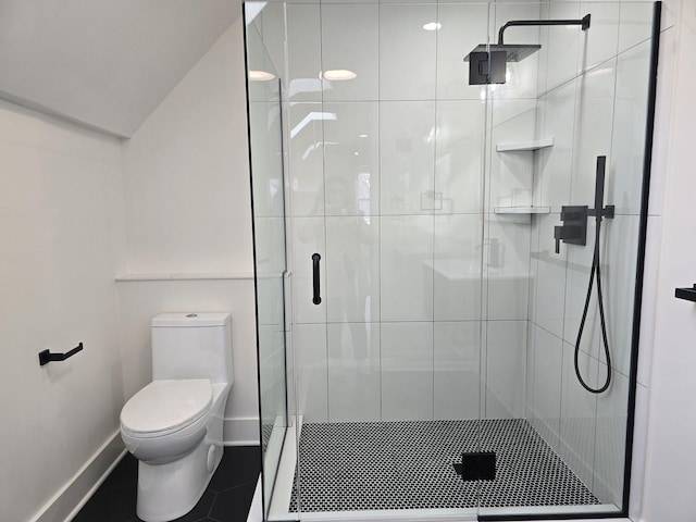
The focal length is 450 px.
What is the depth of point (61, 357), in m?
1.93
